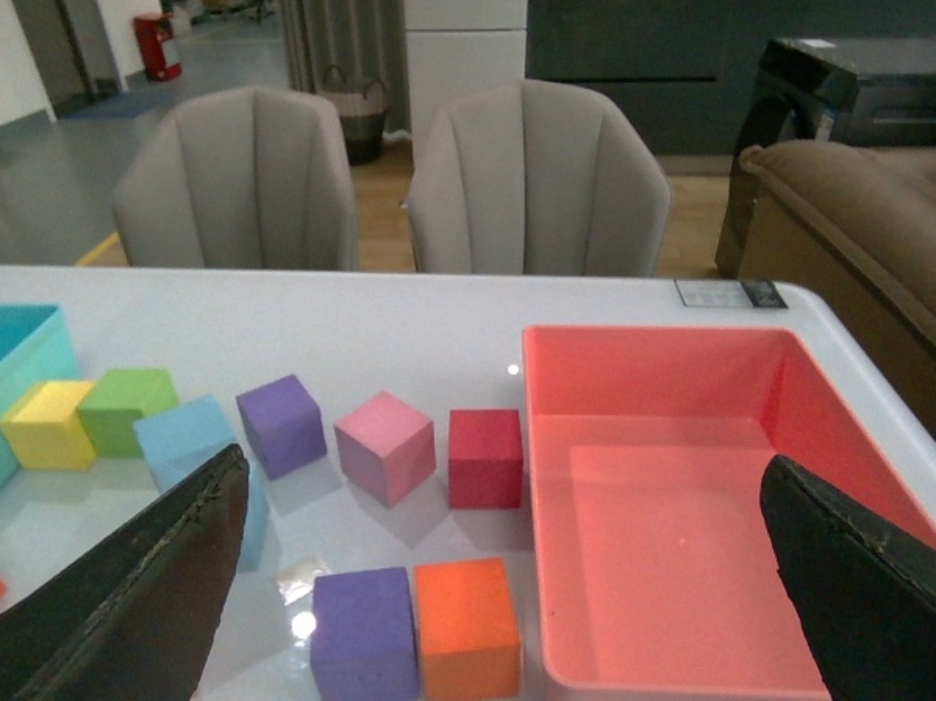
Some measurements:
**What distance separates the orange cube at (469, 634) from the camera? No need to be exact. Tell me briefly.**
It's roughly 37 cm from the lens.

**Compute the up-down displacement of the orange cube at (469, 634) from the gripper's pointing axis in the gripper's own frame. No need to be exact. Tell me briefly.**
Moving 27 cm down aligns it.

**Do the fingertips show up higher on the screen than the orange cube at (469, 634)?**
Yes.

